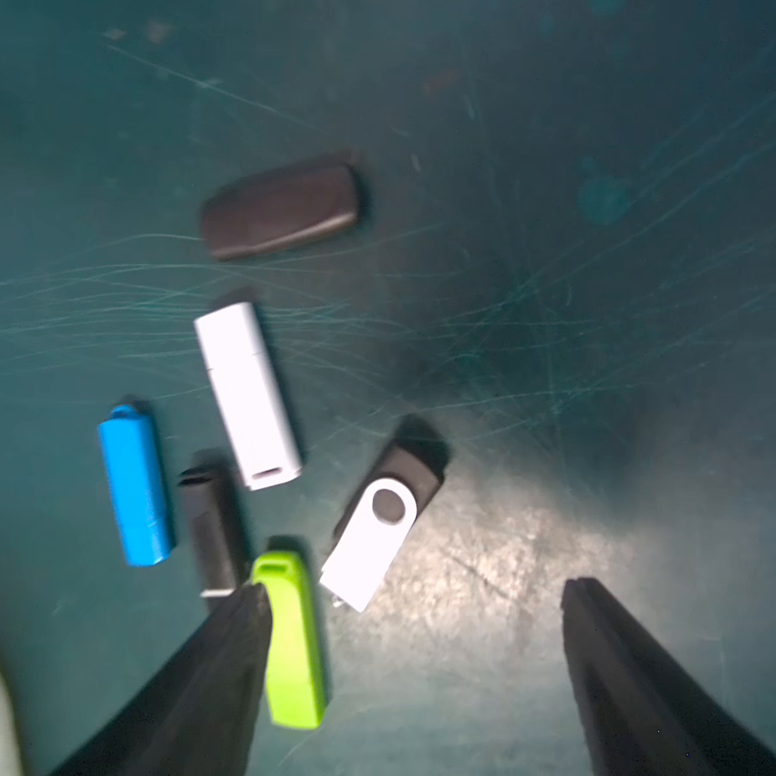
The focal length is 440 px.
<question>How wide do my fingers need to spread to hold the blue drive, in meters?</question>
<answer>About 0.019 m.</answer>
